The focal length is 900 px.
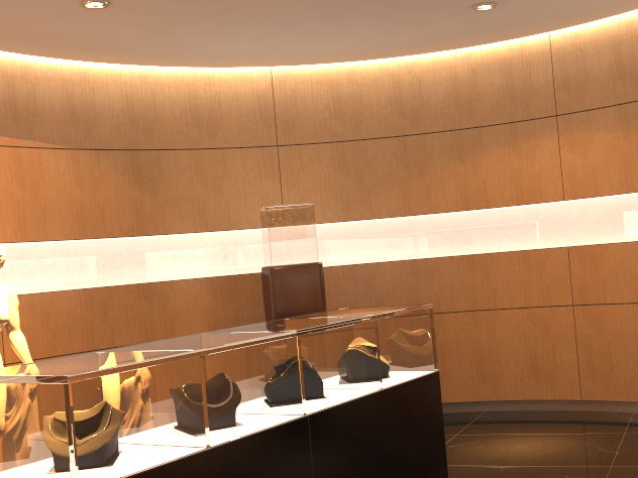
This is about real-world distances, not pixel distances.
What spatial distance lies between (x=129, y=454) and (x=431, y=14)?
185 inches

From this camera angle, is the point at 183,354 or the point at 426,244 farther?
the point at 426,244

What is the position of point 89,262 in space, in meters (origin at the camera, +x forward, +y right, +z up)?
(7.52, -1.89, -0.20)

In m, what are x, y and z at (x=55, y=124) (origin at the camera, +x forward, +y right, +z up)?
(7.41, -2.13, 0.93)

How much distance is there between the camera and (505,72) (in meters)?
7.95

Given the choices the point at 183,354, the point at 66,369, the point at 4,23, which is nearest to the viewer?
the point at 66,369

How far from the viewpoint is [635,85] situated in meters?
7.21

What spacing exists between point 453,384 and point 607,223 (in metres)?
2.03

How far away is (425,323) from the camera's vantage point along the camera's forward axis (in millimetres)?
4862

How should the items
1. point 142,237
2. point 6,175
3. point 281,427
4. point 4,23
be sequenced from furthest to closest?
point 142,237 > point 6,175 > point 4,23 > point 281,427

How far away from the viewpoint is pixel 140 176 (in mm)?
7842

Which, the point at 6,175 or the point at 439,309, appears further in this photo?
the point at 439,309

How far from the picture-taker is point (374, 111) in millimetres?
8322

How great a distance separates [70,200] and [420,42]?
3217mm

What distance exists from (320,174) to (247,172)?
26.3 inches

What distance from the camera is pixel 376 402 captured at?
437 centimetres

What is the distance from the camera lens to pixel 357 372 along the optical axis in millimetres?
4268

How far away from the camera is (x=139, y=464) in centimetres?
311

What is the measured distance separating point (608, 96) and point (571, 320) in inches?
76.6

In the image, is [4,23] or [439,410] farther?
[4,23]

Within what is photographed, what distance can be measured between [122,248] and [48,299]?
0.77m

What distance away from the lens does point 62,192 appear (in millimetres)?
7405

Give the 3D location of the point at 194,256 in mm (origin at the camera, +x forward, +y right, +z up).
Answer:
(8025, -1100, -157)
